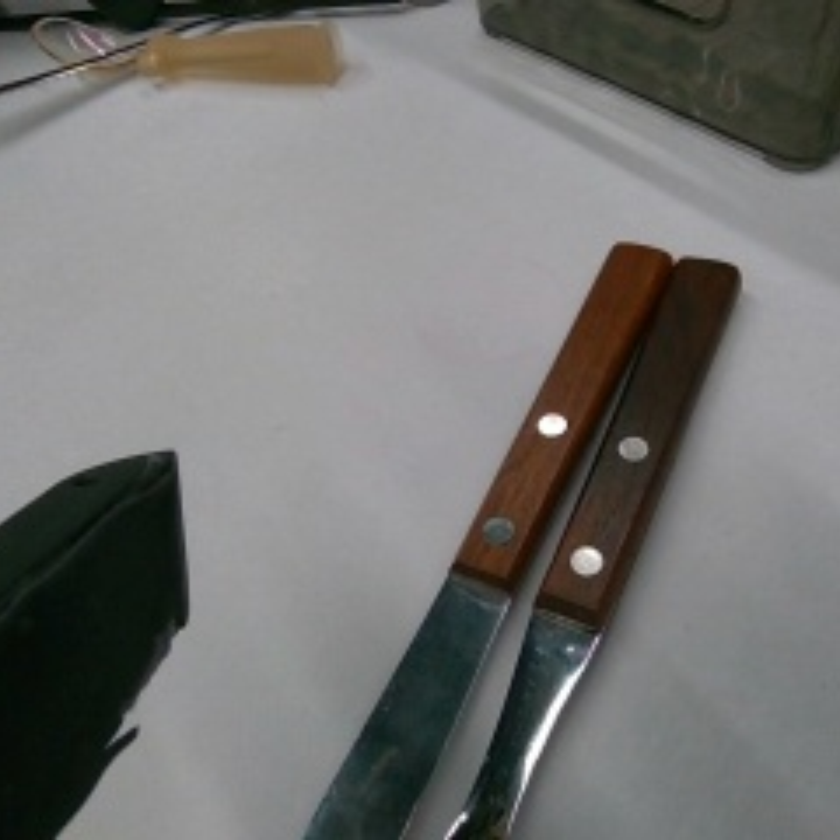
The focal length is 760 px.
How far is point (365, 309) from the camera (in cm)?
20.0
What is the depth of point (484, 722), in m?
0.129
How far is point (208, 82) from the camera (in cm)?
29.3
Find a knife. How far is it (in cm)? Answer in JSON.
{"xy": [369, 803], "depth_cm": 11.8}
